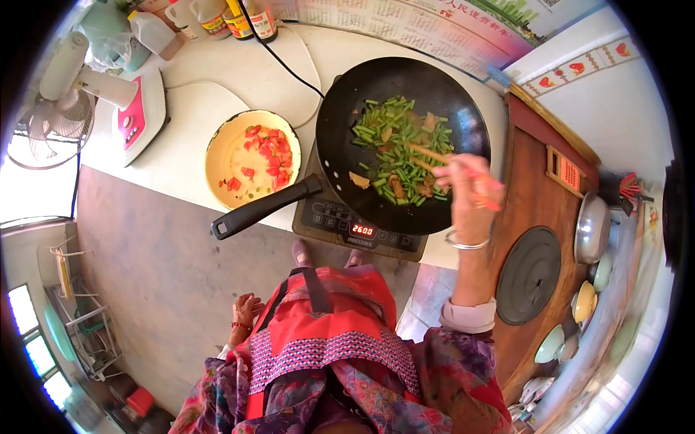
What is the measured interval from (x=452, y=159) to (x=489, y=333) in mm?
264

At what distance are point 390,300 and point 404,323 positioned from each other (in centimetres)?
71.8

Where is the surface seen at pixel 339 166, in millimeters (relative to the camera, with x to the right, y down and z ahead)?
(-5, -85, 374)

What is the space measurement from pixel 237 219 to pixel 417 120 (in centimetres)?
37.5

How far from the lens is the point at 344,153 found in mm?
385

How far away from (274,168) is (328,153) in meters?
0.172

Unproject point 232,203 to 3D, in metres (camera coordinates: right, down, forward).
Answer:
(-0.256, -0.031, 0.480)

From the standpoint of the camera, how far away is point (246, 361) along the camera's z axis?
22.1cm

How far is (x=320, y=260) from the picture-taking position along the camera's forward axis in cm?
118.6

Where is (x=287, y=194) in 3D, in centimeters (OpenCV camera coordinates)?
(-7.9, -3.2, 31.7)

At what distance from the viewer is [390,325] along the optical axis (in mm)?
400

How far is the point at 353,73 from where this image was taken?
1.104 ft

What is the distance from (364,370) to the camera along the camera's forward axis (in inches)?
7.71

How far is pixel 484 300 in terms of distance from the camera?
9.99 inches

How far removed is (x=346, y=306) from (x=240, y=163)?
38.6 centimetres

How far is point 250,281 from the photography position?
1.174 meters

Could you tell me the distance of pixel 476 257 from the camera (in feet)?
0.800
